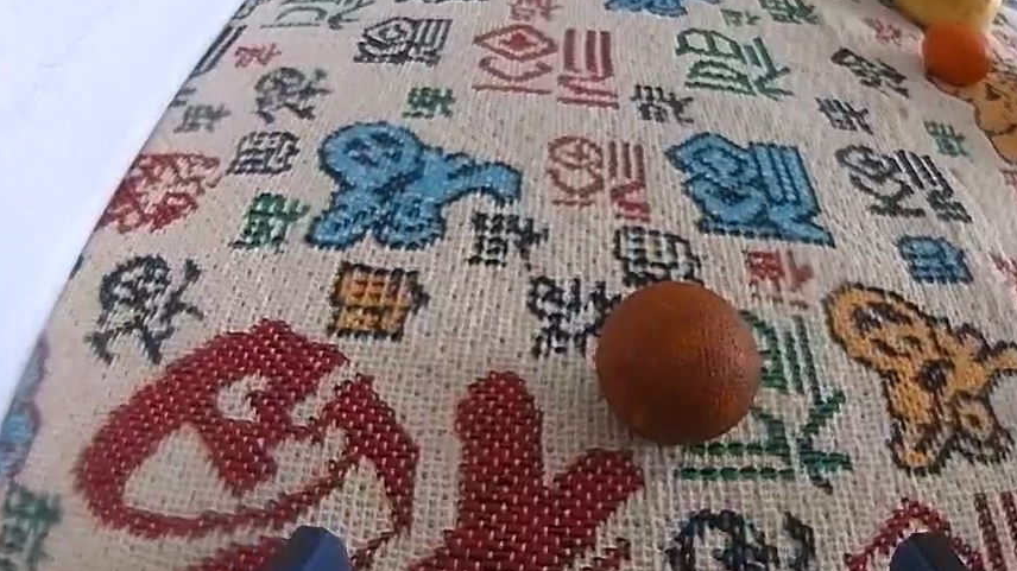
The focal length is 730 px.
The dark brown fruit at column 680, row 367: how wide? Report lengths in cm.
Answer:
around 2.9cm
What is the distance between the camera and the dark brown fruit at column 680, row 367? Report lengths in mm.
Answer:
around 130mm
